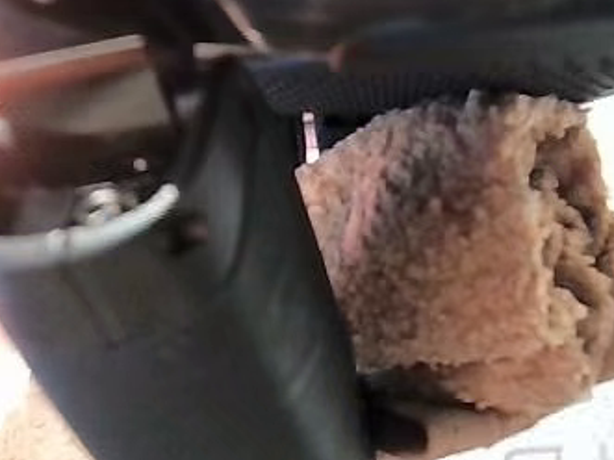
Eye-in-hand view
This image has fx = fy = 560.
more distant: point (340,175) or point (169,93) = point (340,175)
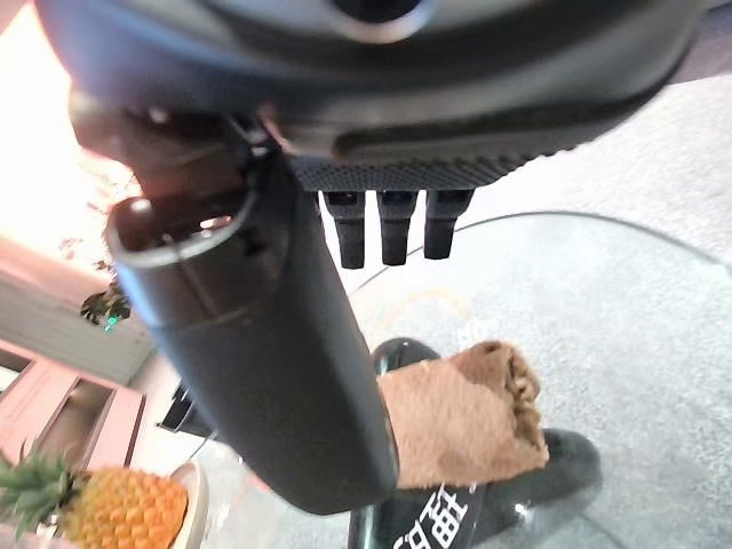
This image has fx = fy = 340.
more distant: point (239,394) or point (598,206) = point (598,206)
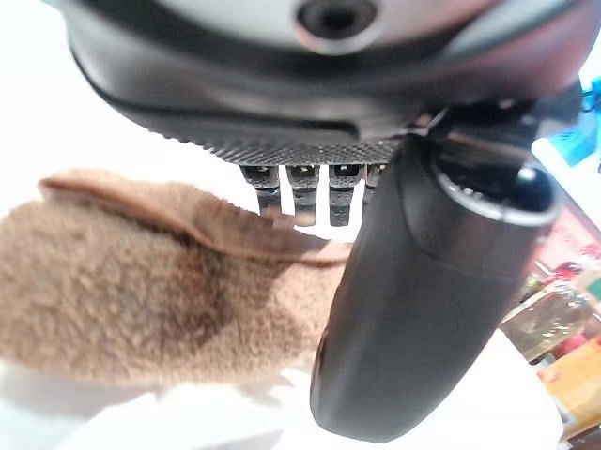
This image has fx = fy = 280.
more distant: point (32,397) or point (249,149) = point (32,397)
